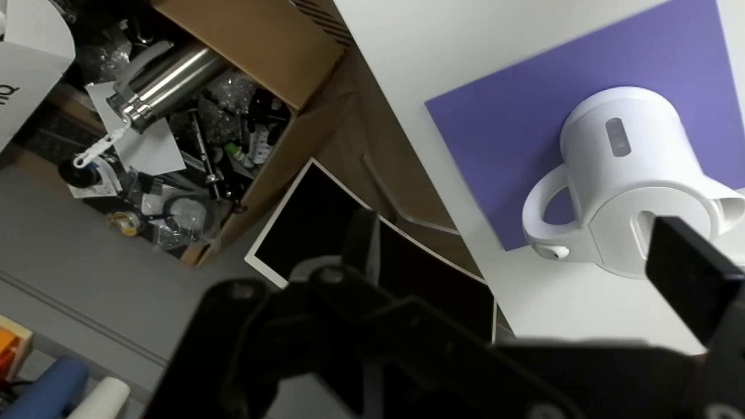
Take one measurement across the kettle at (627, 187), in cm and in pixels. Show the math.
Real size ≈ 18.4 cm
Edges: (541, 256), (688, 140)
Size in pixels = √((688 - 541)² + (256 - 140)²) = 187 px
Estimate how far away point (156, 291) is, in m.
1.118
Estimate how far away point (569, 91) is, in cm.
58.8
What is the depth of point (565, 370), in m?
0.089
